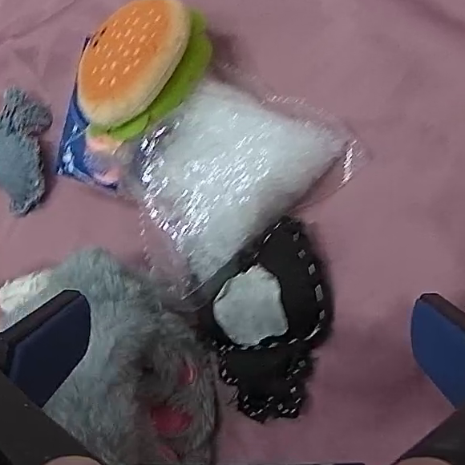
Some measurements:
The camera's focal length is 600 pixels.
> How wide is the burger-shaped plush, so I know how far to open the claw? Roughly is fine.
2 inches.
